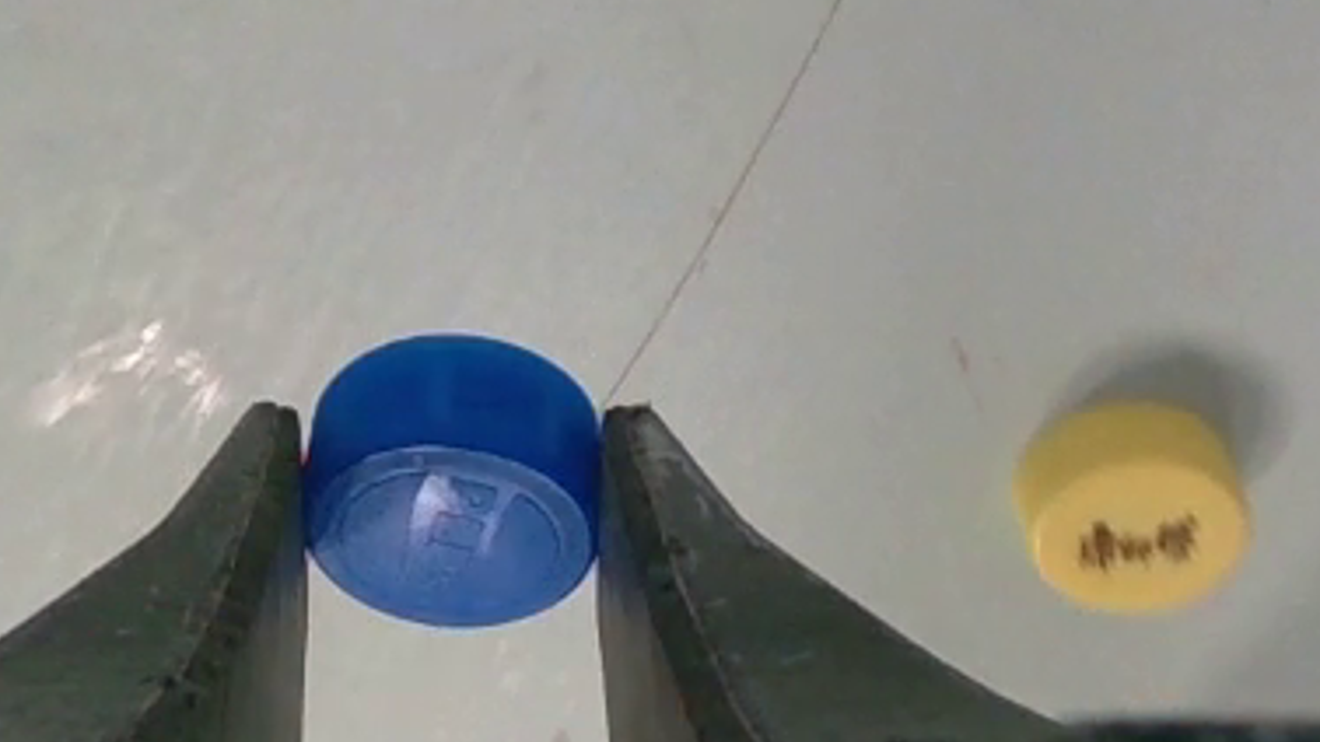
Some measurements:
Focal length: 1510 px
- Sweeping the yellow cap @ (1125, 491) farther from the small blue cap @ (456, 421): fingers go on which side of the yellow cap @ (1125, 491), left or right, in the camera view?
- Left.
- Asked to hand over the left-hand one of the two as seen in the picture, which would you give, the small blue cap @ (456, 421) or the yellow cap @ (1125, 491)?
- The small blue cap.
